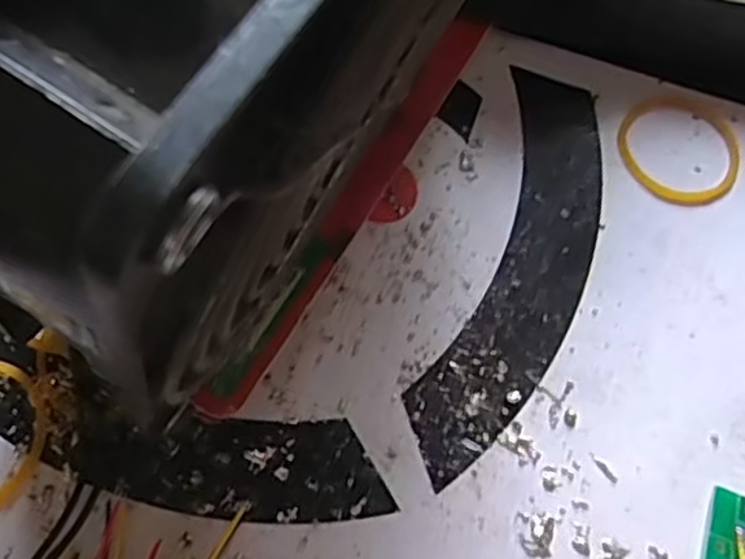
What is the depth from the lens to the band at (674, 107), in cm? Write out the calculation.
Edge pixels: (618, 150), (740, 150)
Actual span across the view ≈ 3.2 cm
Apparent span = 740 - 618 = 122 px
Focal length ≈ 740 px
Depth = focal length · actual span / apparent span = 740 · 3.2 / 122 = 19.4 cm
